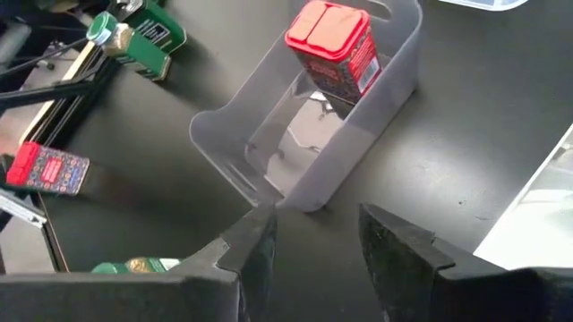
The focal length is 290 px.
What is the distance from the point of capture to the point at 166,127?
444 millimetres

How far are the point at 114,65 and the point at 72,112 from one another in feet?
0.40

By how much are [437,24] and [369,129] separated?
14.2cm

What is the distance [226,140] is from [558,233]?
0.30 metres

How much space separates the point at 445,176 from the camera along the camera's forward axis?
252 millimetres

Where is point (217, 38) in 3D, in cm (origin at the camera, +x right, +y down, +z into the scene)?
(-11.4, -19.7, 45.3)

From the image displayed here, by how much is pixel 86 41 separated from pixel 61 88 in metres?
0.21

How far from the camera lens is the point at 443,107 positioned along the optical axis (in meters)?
0.27

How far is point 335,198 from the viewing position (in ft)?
0.95

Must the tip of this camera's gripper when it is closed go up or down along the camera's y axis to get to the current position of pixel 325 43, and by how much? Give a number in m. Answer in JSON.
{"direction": "up", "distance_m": 0.116}

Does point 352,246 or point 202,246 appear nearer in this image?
point 352,246

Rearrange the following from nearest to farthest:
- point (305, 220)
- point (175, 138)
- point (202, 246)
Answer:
point (305, 220)
point (202, 246)
point (175, 138)

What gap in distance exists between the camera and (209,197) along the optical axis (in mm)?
367

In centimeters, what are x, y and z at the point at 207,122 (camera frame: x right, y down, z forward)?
(-8.4, -4.2, 29.5)

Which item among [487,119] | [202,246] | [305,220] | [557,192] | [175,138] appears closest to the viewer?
[557,192]

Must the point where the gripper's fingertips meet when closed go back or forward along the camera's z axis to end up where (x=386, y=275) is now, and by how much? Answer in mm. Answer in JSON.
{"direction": "back", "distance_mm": 25}

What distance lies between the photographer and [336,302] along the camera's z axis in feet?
0.86

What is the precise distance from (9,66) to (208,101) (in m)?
0.71

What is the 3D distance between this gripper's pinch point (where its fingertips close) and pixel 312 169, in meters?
0.12

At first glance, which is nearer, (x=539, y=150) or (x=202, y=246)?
(x=539, y=150)

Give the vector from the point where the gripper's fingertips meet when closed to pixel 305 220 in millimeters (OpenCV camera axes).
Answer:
(5, 38, 190)

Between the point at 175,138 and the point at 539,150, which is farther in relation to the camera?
the point at 175,138

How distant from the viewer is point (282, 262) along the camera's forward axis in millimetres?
299

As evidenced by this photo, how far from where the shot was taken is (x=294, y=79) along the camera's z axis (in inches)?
13.48

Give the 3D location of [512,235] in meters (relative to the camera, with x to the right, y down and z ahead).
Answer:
(0.167, 0.053, 0.216)

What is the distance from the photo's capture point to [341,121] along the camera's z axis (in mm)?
307

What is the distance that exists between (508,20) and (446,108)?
0.10 m
